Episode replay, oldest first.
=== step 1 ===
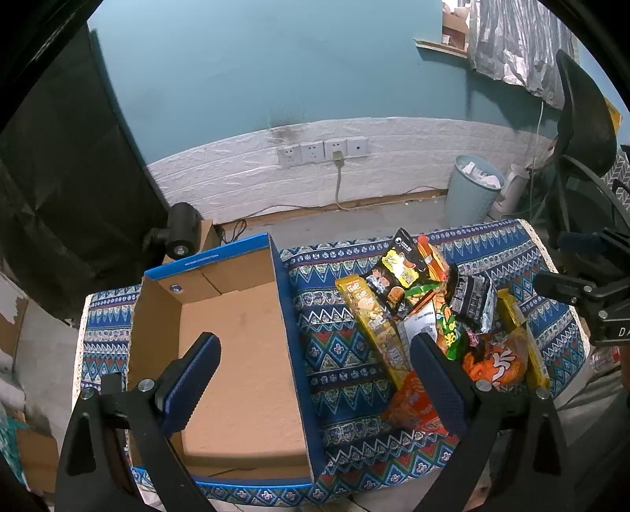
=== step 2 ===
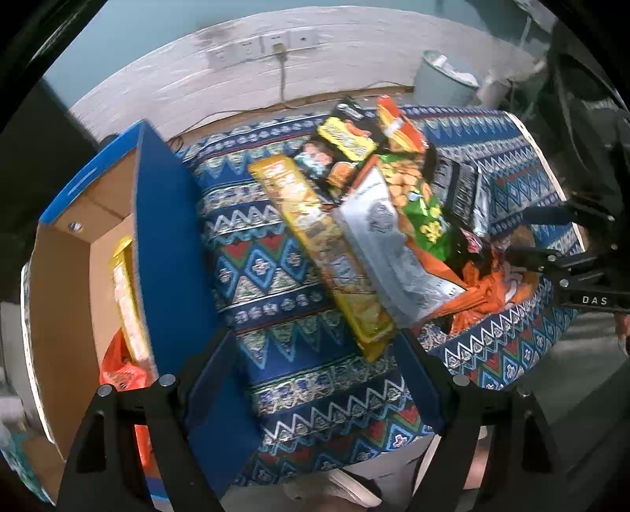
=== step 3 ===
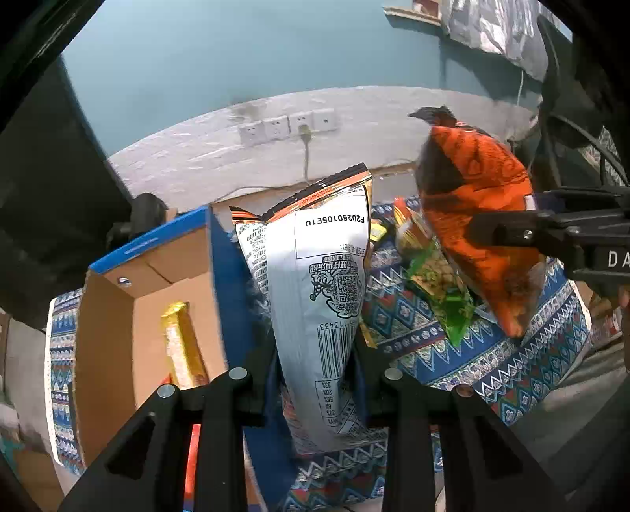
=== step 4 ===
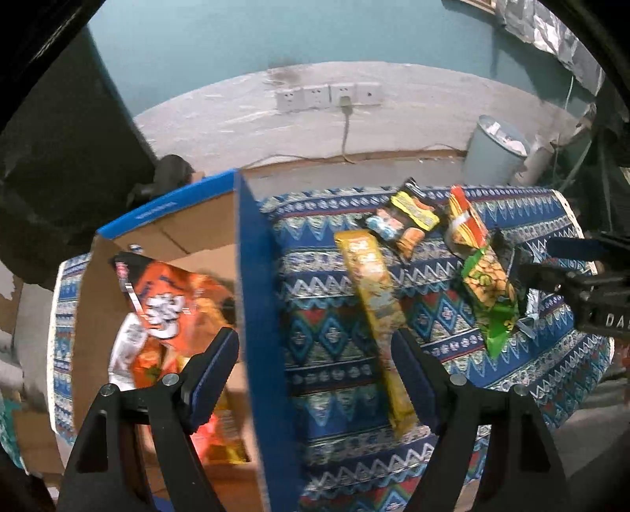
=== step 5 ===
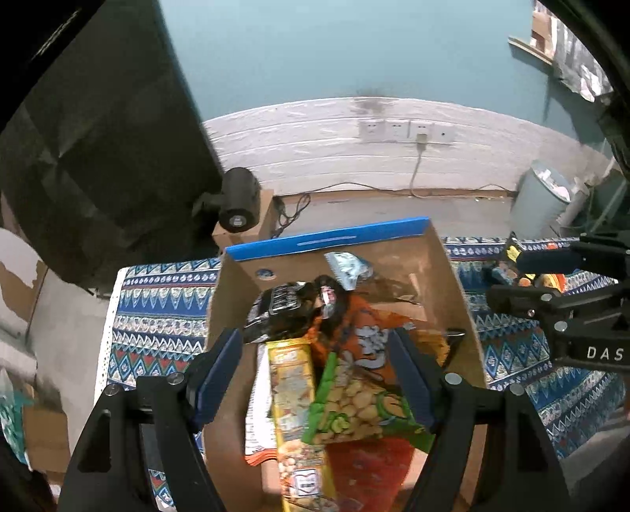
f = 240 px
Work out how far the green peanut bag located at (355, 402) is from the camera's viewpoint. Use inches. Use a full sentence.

The camera sees the green peanut bag located at (355, 402) at a depth of 6.2 inches.

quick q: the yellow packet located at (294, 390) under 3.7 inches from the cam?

No.

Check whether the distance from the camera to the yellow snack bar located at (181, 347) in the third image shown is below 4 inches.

No.

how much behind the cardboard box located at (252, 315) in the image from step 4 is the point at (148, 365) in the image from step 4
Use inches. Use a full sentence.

Along the optical axis, the point at (148, 365) in the image from step 4 lies beyond the cardboard box located at (252, 315) in the image from step 4 by 2.5 inches.

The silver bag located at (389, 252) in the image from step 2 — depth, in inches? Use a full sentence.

In camera coordinates, the silver bag located at (389, 252) in the image from step 2 has a depth of 7.0 inches.

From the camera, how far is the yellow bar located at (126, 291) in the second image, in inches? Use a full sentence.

The range from the camera to the yellow bar located at (126, 291) in the second image is 7.9 inches.

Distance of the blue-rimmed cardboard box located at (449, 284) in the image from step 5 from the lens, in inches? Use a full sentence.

Judging by eye, the blue-rimmed cardboard box located at (449, 284) in the image from step 5 is 7.9 inches from the camera.

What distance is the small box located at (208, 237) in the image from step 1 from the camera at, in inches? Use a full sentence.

Along the camera's viewing axis, the small box located at (208, 237) in the image from step 1 is 35.9 inches out.

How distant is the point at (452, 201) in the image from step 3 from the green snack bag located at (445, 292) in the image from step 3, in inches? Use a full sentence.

The vector from the green snack bag located at (445, 292) in the image from step 3 to the point at (452, 201) in the image from step 3 has a length of 7.5 inches.

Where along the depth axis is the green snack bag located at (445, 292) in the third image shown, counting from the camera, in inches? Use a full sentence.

The green snack bag located at (445, 292) in the third image shown is at a depth of 10.4 inches.

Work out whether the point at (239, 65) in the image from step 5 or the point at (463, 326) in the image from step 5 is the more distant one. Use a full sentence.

Seen from the camera, of the point at (239, 65) in the image from step 5 and the point at (463, 326) in the image from step 5 the further one is the point at (239, 65) in the image from step 5.

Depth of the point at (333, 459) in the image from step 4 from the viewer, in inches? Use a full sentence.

The point at (333, 459) in the image from step 4 has a depth from the camera of 7.0 inches.

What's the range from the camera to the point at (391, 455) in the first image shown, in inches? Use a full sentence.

The point at (391, 455) in the first image shown has a depth from the camera of 9.1 inches.

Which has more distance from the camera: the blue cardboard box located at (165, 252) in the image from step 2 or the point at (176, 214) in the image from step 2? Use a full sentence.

Seen from the camera, of the point at (176, 214) in the image from step 2 and the blue cardboard box located at (165, 252) in the image from step 2 the further one is the point at (176, 214) in the image from step 2.

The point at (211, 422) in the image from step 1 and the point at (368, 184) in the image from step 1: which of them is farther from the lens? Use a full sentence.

As for the point at (211, 422) in the image from step 1 and the point at (368, 184) in the image from step 1, the farther away is the point at (368, 184) in the image from step 1.

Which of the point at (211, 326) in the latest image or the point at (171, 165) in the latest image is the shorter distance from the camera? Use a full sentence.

Checking the point at (211, 326) in the latest image against the point at (171, 165) in the latest image, the one with less depth is the point at (211, 326) in the latest image.

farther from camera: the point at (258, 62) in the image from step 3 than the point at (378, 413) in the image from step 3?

Yes.

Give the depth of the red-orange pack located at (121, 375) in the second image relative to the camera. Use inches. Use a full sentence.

The red-orange pack located at (121, 375) in the second image lies at roughly 5.5 inches from the camera.

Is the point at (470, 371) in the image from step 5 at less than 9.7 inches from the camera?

Yes.

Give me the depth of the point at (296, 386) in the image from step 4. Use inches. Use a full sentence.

The camera sees the point at (296, 386) in the image from step 4 at a depth of 8.4 inches.

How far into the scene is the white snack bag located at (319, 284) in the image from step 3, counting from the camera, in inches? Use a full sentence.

The range from the camera to the white snack bag located at (319, 284) in the image from step 3 is 3.6 inches.

